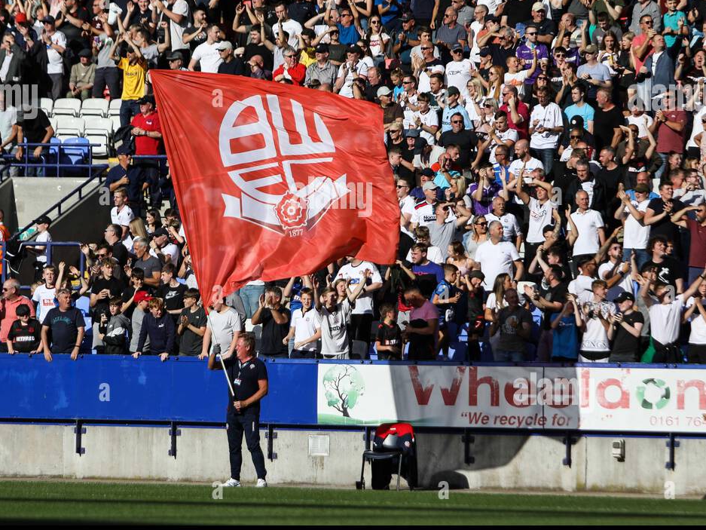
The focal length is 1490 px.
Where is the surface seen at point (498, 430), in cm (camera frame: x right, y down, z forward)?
(194, 220, 1991)

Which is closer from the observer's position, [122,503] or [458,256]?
[122,503]

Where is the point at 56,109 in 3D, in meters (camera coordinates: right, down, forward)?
(-5.46, -2.86, 27.21)

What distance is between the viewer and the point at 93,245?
2272cm

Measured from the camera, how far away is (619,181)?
21.9m

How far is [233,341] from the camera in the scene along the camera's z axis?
19.9 m

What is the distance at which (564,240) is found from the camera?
21.5 metres

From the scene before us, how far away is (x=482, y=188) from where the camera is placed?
73.2ft

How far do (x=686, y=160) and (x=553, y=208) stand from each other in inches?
90.2

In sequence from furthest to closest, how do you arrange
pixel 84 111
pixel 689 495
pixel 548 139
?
pixel 84 111
pixel 548 139
pixel 689 495

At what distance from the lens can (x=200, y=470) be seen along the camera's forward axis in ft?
66.8

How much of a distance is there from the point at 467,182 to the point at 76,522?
11617 millimetres

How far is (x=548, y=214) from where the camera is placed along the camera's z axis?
2153cm

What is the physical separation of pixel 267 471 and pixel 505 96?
7310 mm

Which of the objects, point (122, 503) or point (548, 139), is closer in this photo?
point (122, 503)

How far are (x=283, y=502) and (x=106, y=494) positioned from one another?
217cm

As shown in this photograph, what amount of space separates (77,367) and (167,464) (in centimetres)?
186

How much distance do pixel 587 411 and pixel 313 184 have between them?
5.09 m

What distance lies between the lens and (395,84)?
24.6 meters

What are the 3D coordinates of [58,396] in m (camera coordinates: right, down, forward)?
(-4.11, 1.83, 20.72)

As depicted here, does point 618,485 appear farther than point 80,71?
No

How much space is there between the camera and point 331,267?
2191cm

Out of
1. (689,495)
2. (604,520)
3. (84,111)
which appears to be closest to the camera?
(604,520)
